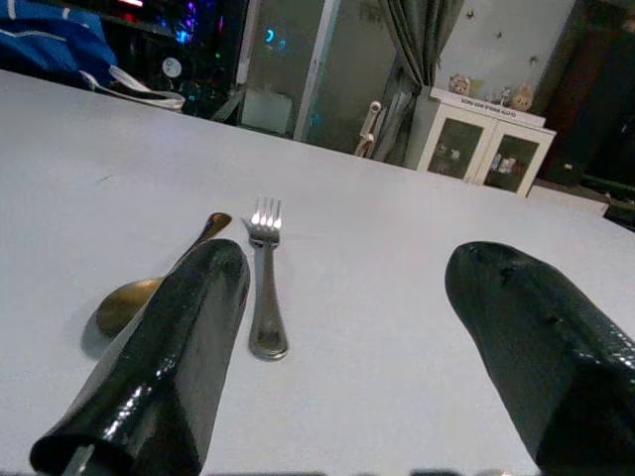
Out of the surface at (540,418) and the surface at (404,434), which is closer in?
The surface at (540,418).
Out of the surface at (401,408) and the surface at (184,237), which is closer in?
The surface at (401,408).
Out of the surface at (94,36) and the surface at (250,196), which is closer in?
The surface at (250,196).
